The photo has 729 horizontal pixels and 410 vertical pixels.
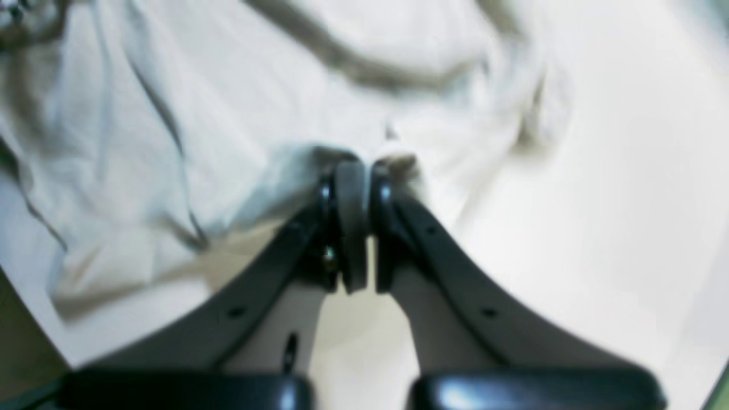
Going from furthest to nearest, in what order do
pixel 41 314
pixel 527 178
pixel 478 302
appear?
1. pixel 527 178
2. pixel 41 314
3. pixel 478 302

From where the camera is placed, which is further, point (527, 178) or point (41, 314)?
point (527, 178)

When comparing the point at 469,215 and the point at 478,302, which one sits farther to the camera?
the point at 469,215

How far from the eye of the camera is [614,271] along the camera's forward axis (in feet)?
0.941

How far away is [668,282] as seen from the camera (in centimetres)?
29.8

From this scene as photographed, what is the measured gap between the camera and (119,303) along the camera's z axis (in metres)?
0.202

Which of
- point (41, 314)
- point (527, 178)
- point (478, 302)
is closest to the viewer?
point (478, 302)

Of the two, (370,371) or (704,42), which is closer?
(370,371)

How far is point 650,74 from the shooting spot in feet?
1.070

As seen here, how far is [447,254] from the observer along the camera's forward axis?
0.245ft

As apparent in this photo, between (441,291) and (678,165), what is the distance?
0.402m

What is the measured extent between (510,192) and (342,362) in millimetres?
199

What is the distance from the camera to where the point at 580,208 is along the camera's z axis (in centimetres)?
28.8

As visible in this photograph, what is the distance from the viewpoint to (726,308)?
1.012ft

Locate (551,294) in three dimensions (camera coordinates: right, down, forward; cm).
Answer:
(16.1, 7.8, 27.1)

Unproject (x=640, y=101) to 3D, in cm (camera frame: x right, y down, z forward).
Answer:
(28.3, -10.8, 31.8)

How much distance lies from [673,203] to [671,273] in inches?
2.76

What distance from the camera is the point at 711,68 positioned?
13.66 inches

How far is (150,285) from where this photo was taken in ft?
0.657

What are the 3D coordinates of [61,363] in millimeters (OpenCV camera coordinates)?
(-195, 101, 197)

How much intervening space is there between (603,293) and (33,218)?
0.447 metres

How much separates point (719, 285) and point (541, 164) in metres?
0.233

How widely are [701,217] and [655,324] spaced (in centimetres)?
12.7
